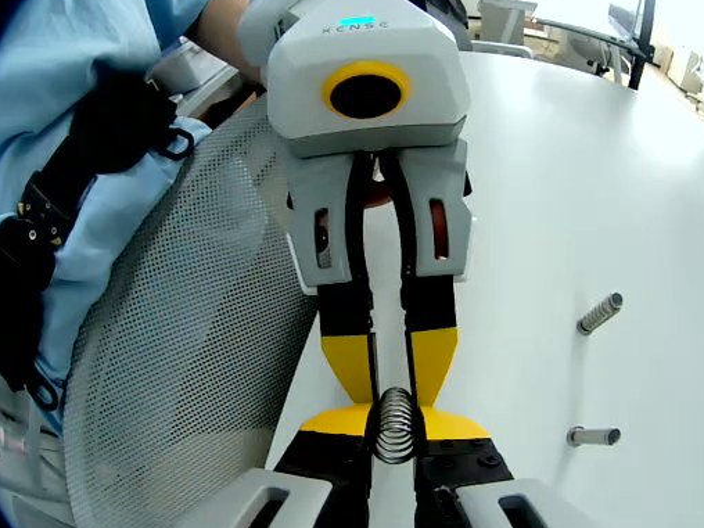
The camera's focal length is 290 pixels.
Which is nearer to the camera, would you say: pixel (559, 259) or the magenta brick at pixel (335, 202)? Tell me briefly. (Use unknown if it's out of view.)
unknown

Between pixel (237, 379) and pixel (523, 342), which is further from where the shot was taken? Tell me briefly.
Pixel (237, 379) is deeper.

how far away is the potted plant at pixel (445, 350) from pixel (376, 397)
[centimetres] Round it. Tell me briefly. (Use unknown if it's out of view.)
unknown

